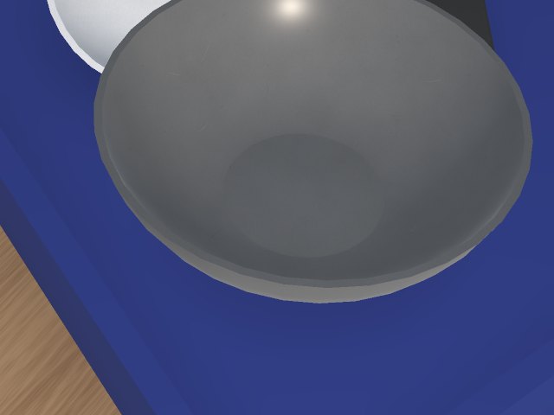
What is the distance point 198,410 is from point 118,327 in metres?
0.119

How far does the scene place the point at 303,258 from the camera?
1.343 ft

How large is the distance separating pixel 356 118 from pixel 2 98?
0.163 meters

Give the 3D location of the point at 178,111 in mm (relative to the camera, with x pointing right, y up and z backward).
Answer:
(-41, 40, -435)

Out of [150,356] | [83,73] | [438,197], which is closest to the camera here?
[150,356]

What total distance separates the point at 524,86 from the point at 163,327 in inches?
7.98

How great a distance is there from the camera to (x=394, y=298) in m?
0.437

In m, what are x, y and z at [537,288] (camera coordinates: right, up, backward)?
(0.110, -0.034, -0.441)

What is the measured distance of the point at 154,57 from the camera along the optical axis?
0.425m

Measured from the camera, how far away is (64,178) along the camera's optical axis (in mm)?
461

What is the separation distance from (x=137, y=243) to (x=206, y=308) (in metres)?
0.042

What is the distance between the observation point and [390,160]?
44.4 cm

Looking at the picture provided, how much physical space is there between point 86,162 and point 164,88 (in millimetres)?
59

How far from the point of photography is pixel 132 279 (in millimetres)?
438

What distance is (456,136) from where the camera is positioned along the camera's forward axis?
43.0 cm

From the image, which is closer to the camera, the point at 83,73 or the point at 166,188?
the point at 166,188

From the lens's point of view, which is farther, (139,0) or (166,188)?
(139,0)

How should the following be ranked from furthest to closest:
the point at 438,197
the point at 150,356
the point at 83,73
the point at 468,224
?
the point at 83,73, the point at 438,197, the point at 468,224, the point at 150,356

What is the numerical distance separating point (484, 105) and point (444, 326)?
0.092 m

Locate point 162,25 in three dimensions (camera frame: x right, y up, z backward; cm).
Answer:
(-4.7, 7.4, -42.5)

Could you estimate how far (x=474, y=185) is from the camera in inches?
16.15

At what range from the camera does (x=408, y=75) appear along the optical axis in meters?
0.448

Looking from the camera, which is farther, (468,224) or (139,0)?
(139,0)
